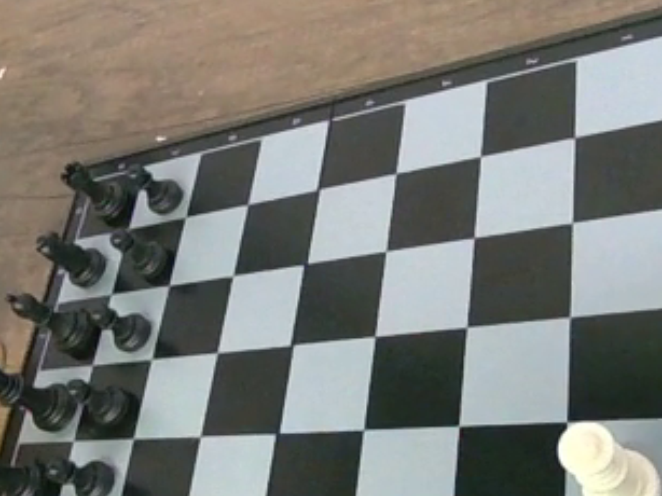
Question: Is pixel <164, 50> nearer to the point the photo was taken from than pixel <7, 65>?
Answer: Yes.

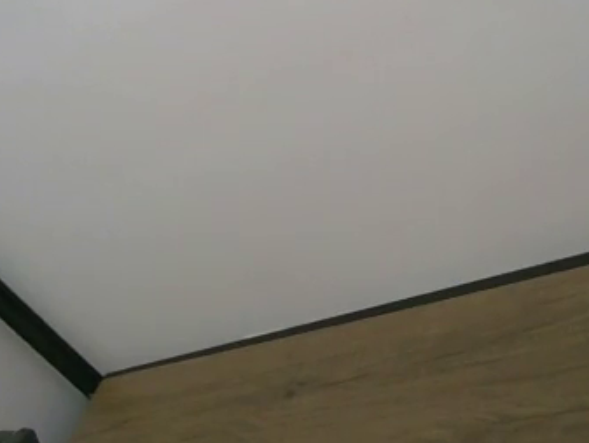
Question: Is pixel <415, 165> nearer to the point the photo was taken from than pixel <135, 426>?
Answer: Yes.

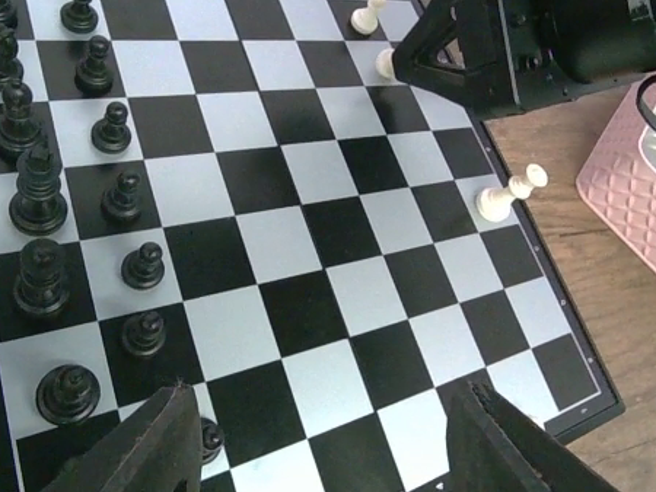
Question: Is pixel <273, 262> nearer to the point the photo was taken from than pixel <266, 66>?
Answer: Yes.

